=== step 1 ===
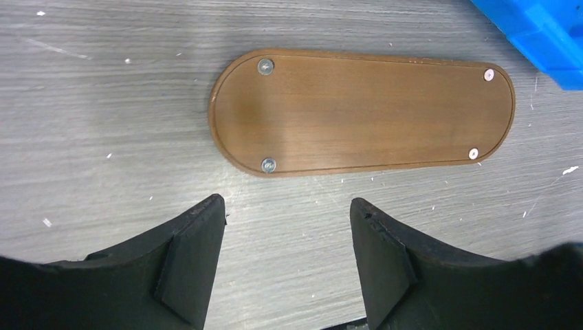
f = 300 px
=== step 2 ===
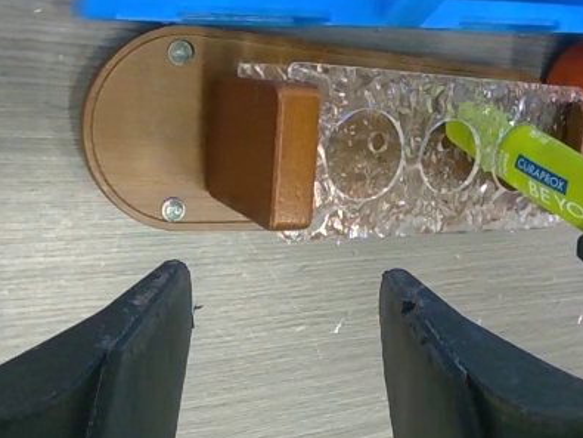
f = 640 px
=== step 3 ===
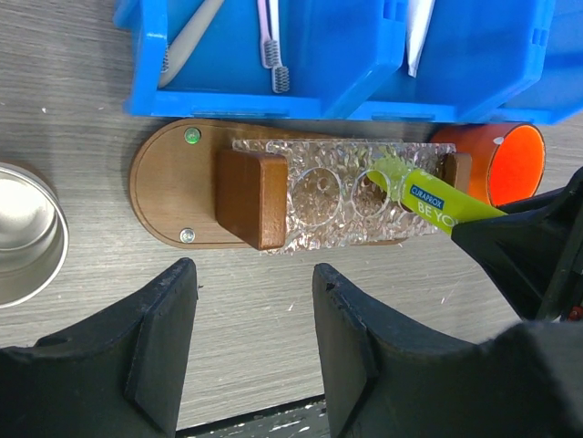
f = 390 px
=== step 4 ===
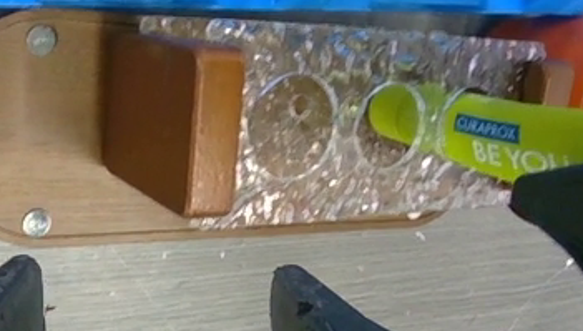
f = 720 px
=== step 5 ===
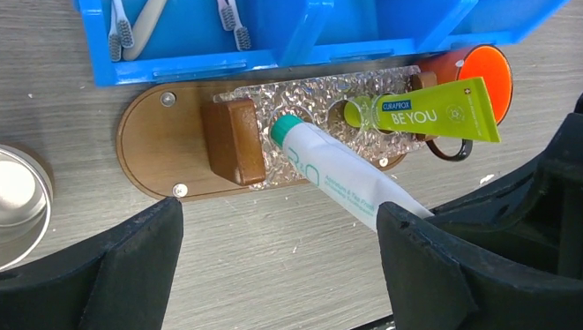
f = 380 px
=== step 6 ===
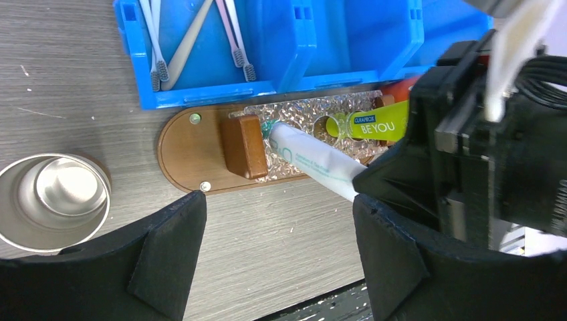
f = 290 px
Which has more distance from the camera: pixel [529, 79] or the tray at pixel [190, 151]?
tray at pixel [190, 151]

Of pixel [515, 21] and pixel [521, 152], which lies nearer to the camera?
pixel [515, 21]

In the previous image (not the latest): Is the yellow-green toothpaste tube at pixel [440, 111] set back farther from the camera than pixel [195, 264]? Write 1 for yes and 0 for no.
0

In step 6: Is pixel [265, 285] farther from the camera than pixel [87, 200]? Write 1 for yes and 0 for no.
1

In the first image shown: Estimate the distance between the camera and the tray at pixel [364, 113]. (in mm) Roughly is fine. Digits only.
256

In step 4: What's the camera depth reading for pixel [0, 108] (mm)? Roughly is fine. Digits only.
272

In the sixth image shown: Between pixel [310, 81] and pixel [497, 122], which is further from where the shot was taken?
pixel [310, 81]

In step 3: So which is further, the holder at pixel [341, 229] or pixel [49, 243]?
holder at pixel [341, 229]

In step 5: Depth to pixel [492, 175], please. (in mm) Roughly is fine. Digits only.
542

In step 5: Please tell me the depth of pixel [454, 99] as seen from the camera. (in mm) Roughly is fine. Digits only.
255

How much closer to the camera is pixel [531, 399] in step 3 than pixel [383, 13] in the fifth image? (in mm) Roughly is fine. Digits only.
372

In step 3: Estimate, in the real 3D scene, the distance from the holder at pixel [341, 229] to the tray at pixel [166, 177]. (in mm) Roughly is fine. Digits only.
135

